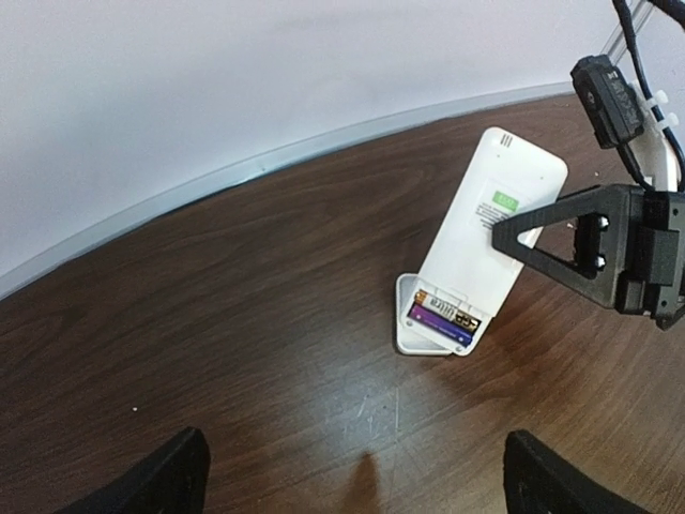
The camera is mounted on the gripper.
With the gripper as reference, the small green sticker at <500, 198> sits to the right.
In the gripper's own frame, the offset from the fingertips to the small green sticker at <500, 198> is 82 mm to the right, 44 mm up and 128 mm forward.
